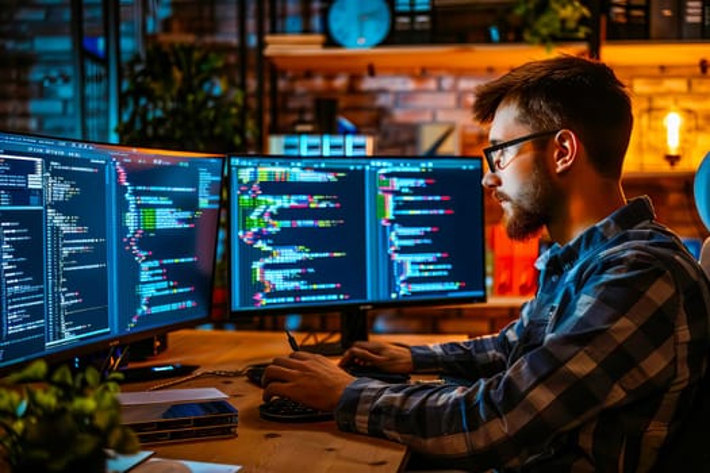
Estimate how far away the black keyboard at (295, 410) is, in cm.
135.4
